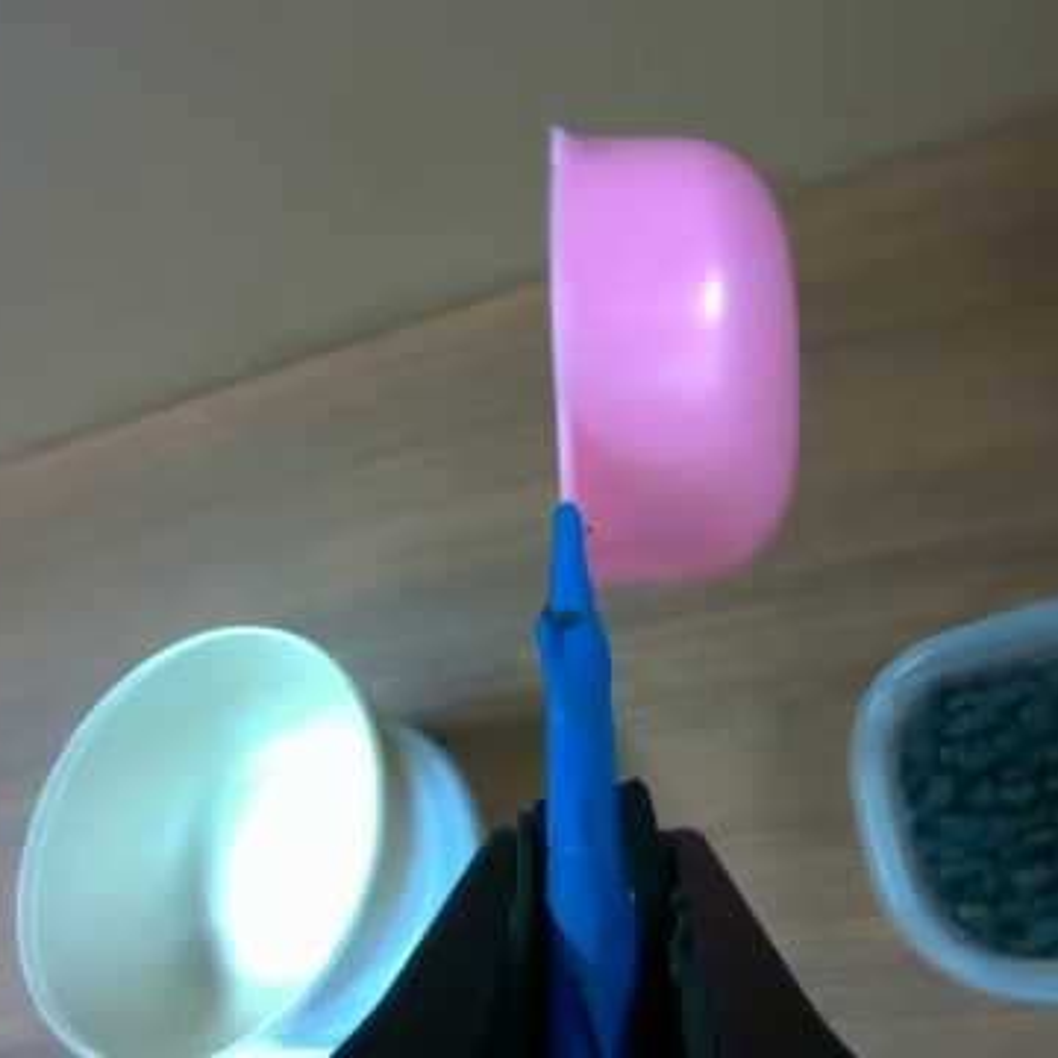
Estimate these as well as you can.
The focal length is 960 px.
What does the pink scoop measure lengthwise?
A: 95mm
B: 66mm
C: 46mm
B: 66mm

